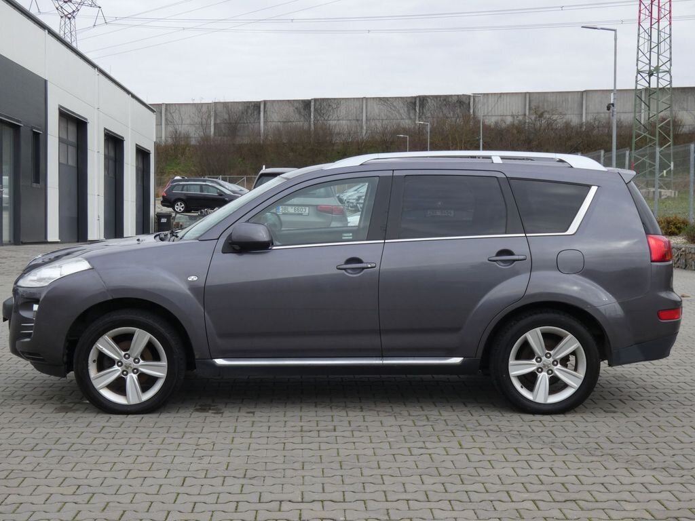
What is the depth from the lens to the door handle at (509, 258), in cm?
671.5
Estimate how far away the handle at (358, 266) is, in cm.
671.5
